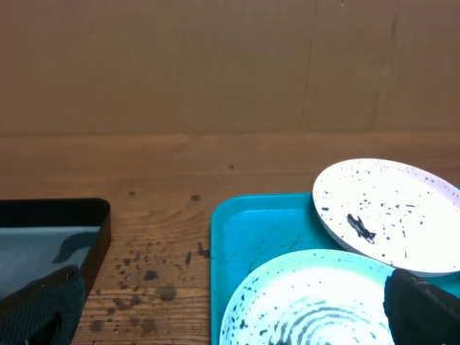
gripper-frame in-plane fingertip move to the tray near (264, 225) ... right by 3.6 cm and down by 14.5 cm
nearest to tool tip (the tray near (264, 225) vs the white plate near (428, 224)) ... tray
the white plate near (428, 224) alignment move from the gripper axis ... right by 22.2 cm and down by 13.6 cm
